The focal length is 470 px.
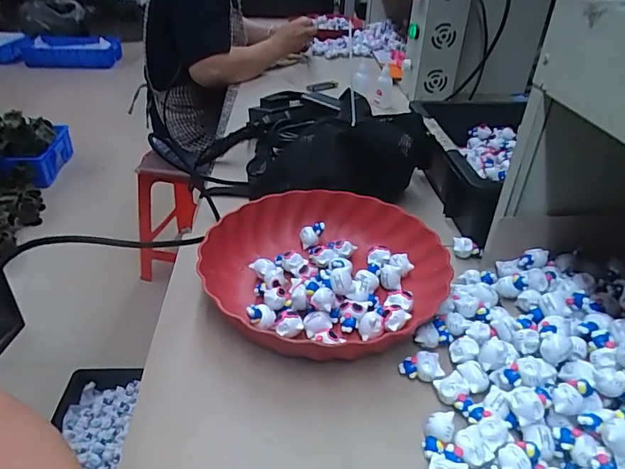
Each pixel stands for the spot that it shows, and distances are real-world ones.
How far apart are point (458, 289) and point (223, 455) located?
274 mm

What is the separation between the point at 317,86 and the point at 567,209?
78.9 cm

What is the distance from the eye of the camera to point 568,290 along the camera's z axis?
1.404ft

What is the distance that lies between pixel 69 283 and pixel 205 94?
0.977 meters

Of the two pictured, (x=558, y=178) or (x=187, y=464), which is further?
(x=558, y=178)

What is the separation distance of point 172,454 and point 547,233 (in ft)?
1.344

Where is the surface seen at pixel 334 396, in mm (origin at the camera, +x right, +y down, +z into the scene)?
(18, 133, 382)

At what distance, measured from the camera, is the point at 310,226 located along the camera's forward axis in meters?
0.554

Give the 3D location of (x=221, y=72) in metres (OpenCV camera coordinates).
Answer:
(-0.224, -0.399, 1.147)

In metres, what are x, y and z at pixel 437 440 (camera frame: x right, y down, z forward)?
(0.091, 0.150, 0.339)

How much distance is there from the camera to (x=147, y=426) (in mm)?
354

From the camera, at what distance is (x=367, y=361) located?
16.03 inches

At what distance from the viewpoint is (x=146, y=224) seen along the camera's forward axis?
1.695 meters

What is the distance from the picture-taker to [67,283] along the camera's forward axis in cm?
172.8

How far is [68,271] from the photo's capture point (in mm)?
1728

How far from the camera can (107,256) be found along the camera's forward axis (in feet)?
5.674

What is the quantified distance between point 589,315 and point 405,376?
175 millimetres

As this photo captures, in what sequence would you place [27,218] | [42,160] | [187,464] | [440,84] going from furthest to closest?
[42,160] → [27,218] → [440,84] → [187,464]

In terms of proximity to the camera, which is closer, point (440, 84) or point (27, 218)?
point (440, 84)

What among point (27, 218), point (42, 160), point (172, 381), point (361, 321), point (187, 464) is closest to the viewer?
point (187, 464)

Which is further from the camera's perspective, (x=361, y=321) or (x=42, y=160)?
(x=42, y=160)

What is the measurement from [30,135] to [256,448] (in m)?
2.588

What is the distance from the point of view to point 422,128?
68.6cm
